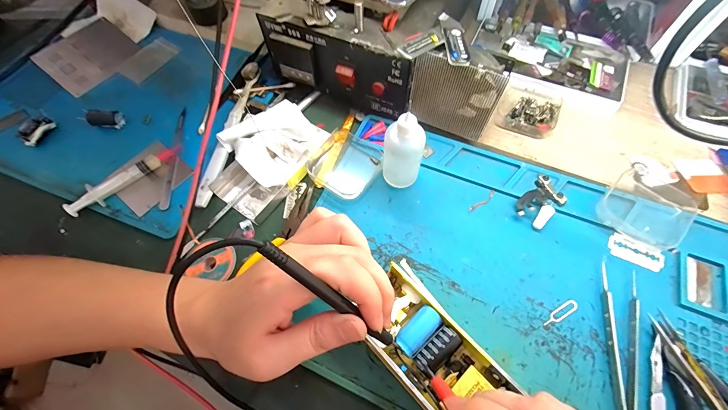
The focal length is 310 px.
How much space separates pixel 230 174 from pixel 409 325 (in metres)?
0.221

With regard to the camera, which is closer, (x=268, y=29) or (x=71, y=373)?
(x=268, y=29)

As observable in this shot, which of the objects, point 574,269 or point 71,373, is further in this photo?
point 71,373

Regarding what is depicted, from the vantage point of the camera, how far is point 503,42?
40.2 centimetres

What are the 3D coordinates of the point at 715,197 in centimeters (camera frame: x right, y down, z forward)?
(32.9, -0.7, 29.5)

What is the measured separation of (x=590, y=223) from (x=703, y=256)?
0.087 meters

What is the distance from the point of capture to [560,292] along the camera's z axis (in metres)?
0.260

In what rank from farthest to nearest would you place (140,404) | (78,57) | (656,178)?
1. (140,404)
2. (78,57)
3. (656,178)

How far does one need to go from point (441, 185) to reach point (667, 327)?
0.202 m

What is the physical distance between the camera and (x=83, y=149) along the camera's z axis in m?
0.341

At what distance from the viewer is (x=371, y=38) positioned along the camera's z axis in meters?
0.282

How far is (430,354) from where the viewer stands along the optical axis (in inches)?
8.74

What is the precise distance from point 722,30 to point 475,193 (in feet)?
1.175

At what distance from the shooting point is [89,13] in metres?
0.421

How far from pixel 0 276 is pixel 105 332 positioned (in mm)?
99

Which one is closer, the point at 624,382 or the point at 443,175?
the point at 624,382

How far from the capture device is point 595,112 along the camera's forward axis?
1.123ft

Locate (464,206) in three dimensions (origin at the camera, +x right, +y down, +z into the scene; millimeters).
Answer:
(95, 1, 298)

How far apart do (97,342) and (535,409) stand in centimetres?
27.6

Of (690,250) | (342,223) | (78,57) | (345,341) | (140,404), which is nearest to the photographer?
(345,341)

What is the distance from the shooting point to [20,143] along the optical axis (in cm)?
33.4

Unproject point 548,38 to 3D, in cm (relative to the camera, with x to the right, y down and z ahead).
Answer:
(22.8, -20.6, 38.9)

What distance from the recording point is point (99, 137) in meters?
0.346
